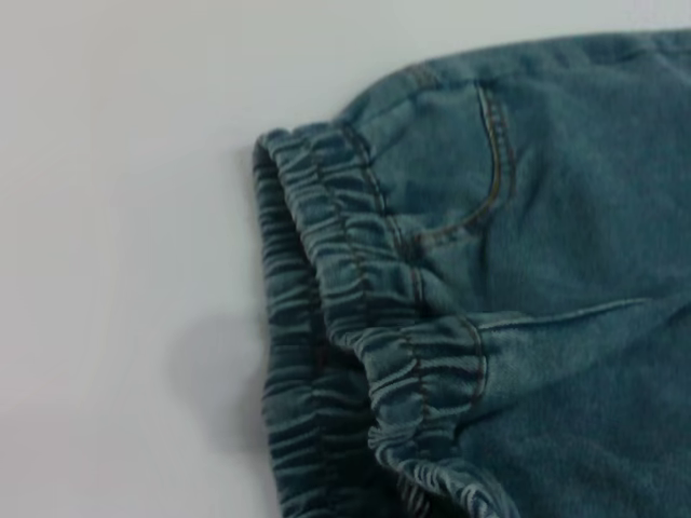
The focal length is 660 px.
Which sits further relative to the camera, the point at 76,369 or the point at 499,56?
the point at 499,56

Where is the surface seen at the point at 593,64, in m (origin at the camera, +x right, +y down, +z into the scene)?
(0.134, -0.104, 0.349)

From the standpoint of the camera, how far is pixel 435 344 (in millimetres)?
238

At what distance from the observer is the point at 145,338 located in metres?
0.246

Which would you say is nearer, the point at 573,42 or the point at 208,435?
the point at 208,435

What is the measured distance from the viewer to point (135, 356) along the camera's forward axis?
9.55 inches

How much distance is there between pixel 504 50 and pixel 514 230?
10.9 centimetres

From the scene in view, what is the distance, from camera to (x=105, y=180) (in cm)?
27.9

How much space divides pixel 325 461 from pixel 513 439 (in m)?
0.071

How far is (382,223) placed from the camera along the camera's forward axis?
0.271 metres

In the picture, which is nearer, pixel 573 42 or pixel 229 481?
pixel 229 481

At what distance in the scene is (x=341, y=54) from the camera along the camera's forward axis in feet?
1.097

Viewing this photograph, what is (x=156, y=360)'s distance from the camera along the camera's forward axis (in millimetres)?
243

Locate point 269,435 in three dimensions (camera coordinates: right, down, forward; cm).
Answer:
(-2.4, 6.1, 23.1)

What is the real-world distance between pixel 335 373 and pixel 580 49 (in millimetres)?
230

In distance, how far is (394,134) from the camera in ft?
0.970

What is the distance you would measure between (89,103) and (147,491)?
0.572 ft

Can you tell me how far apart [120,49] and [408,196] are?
0.158 m

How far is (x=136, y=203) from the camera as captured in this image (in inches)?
10.84

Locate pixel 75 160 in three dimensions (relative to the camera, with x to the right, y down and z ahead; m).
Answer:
(-0.112, -0.043, 0.282)

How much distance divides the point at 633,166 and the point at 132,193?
0.231 meters
